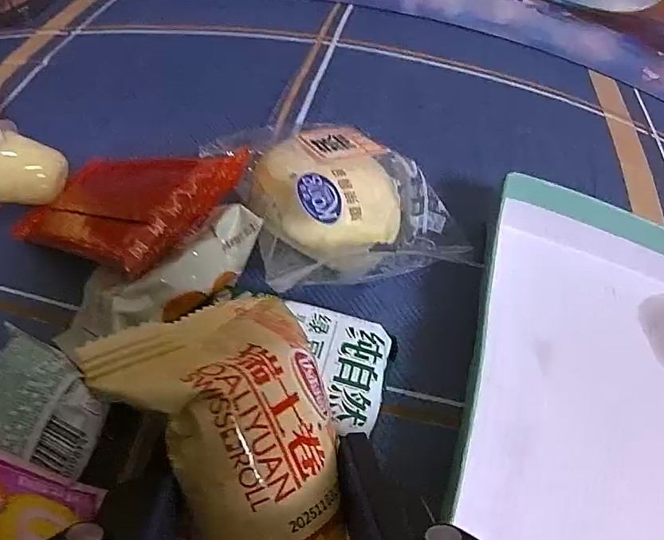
**Question:** What's the range from the camera to the cream Swiss roll packet seen at (257,470)?
**Answer:** 9.3 centimeters

**Question:** which one closer to camera, the cream pudding cup seen at (21,174) or the long red bar seen at (136,214)?
**Answer:** The long red bar

**Question:** What's the camera's distance to the pink packet seen at (2,494)?
**Answer:** 9.0 centimeters

**Question:** Report the depth value at the teal-rimmed white tray seen at (647,390).
**Answer:** 17.6 centimeters

